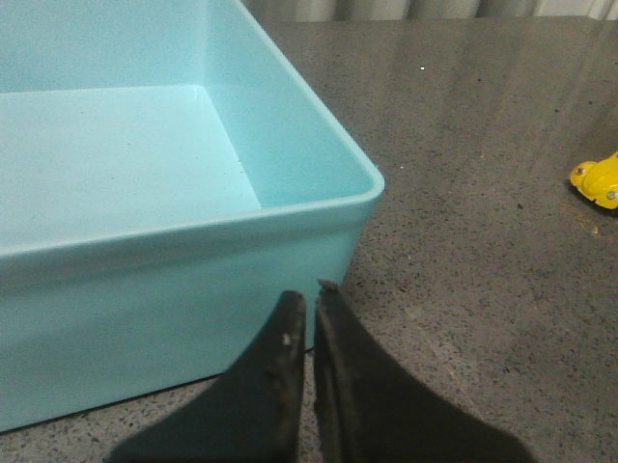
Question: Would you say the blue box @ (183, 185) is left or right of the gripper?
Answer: left

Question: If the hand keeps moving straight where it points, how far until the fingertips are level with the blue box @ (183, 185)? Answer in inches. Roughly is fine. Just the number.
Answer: 8

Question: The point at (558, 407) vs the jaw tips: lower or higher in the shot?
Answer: lower

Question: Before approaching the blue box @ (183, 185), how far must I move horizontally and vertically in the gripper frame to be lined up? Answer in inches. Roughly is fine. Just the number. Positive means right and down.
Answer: -3, 1

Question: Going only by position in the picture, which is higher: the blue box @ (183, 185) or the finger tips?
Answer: the blue box @ (183, 185)

